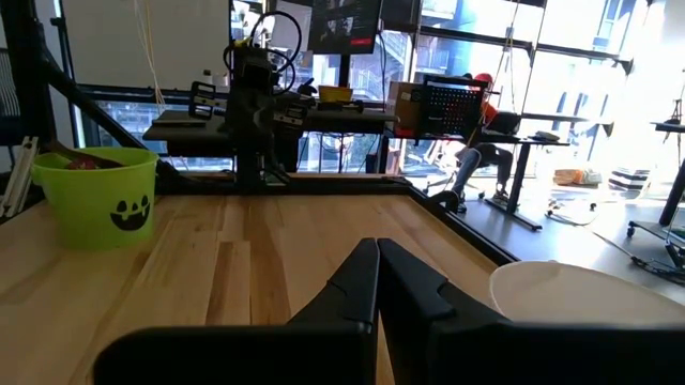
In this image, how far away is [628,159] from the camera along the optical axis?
4560 mm

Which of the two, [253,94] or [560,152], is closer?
[253,94]

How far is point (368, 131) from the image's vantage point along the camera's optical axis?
1.177 m

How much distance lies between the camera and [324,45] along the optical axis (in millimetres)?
1345

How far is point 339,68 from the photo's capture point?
4.910 ft

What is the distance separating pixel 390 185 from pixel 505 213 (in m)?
2.991

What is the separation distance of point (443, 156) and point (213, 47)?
94.02 inches

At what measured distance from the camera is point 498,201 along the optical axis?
11.715ft

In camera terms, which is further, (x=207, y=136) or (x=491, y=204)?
(x=491, y=204)

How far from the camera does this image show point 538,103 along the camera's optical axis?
14.867 feet

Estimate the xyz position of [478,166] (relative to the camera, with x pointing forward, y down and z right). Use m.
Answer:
(3.066, -0.243, 1.147)

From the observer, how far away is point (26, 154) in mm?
589

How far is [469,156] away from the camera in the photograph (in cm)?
287.2

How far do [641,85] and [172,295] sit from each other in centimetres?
594.2

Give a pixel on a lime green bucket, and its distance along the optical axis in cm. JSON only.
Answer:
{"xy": [95, 203], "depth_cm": 44.2}

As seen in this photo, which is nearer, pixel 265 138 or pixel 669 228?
pixel 265 138

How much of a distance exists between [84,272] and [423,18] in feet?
13.818

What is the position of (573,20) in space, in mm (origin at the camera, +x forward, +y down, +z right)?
(4368, -2202, 2846)
